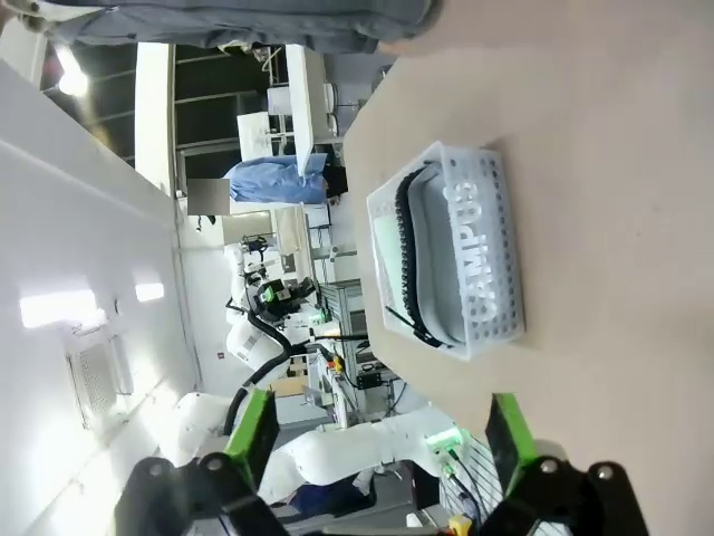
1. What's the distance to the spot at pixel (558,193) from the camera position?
31.0cm from the camera.
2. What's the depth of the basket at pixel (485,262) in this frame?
Depth: 38.2cm.
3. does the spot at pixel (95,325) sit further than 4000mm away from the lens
No.
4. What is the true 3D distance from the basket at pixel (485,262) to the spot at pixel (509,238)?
~3.7cm
